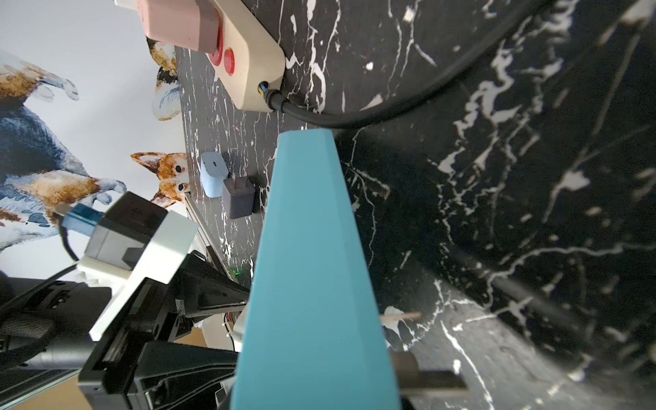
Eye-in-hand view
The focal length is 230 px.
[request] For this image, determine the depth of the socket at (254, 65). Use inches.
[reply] It's roughly 6.0 inches from the lens.
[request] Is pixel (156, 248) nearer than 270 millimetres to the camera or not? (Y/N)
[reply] Y.
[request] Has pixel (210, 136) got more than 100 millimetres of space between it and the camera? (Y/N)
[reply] Y.
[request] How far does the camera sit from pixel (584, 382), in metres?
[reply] 0.074 metres.
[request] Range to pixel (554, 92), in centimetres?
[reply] It's roughly 6.7 centimetres from the lens.
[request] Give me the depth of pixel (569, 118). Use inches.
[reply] Pixel (569, 118) sits about 2.6 inches away.
